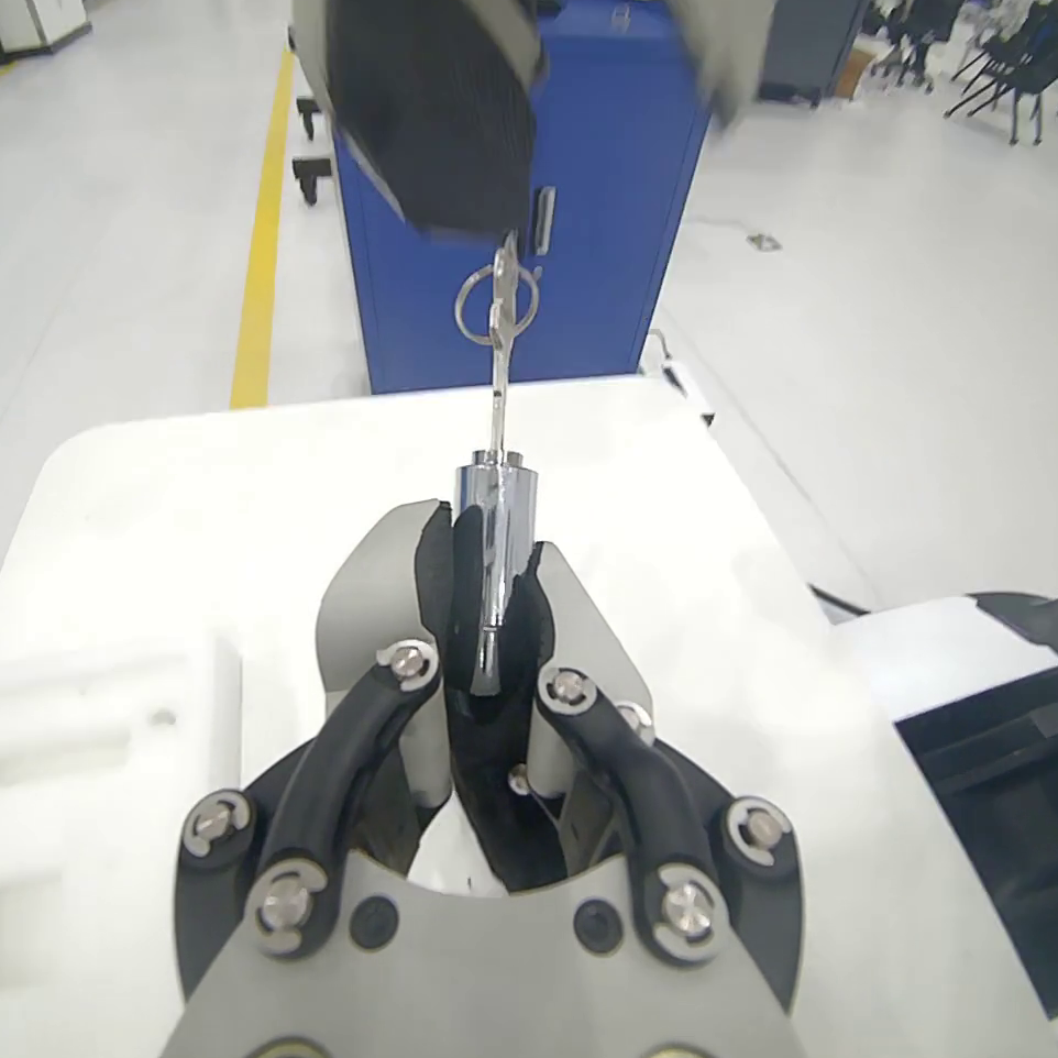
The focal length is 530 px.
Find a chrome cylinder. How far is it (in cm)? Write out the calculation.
Location: (502, 489)
Endpoints: (489, 695), (497, 457)
Size in the image = sqrt((497 - 489)**2 + (695 - 457)**2) = 238 px
Actual size ~ 5.0 cm
Depth = focal length * actual size / size in the image = 530 * 5.0 / 238 = 11.1 cm
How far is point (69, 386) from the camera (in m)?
1.431
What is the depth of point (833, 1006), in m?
0.243
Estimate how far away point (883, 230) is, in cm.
231.2
